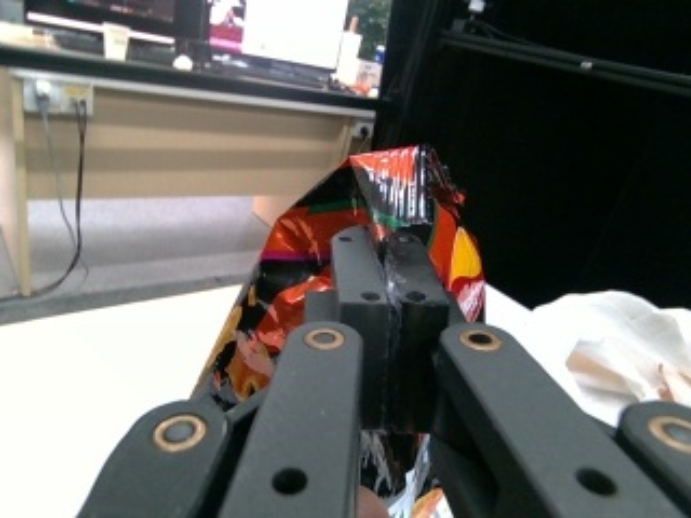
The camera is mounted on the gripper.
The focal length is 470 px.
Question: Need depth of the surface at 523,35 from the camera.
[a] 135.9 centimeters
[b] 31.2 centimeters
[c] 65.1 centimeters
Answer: a

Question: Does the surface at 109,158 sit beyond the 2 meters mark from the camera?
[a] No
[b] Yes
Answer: a

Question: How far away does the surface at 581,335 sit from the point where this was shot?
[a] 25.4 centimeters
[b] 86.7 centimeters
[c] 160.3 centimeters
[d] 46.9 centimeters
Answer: d

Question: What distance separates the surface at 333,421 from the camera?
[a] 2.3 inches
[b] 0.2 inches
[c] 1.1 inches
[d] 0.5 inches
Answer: a

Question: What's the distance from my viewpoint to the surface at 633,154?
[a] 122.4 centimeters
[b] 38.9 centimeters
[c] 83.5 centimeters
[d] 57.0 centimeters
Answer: a

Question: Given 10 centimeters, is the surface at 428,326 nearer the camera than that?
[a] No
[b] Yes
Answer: b

